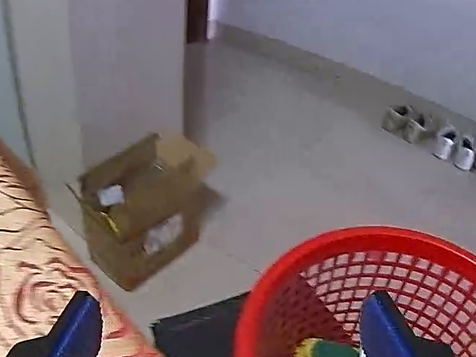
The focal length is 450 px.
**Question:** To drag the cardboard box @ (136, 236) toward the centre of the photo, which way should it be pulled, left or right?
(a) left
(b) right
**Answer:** b

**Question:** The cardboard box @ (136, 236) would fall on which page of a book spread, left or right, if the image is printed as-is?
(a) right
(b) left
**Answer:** b

